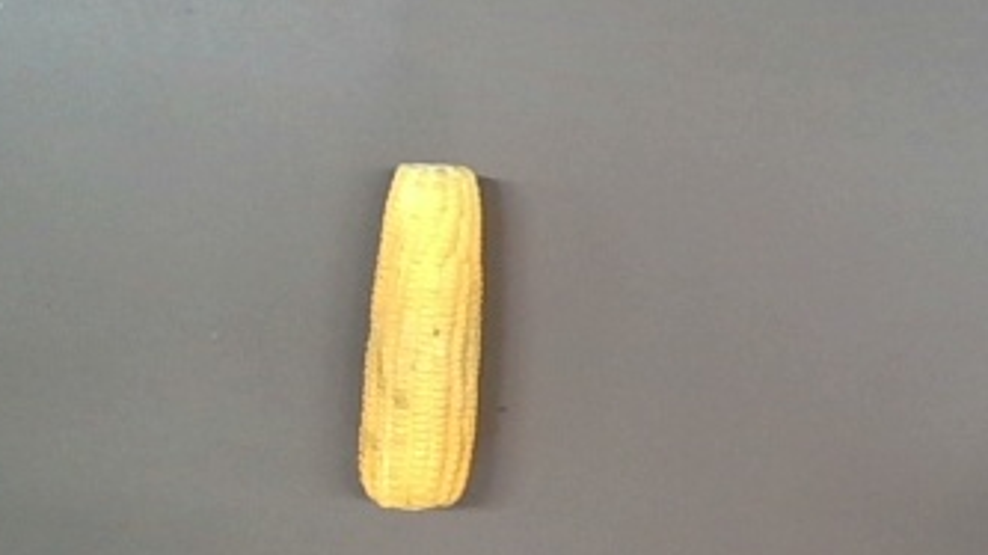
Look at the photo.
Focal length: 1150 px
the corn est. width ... 49mm.
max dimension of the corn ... 151mm.
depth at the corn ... 498mm.
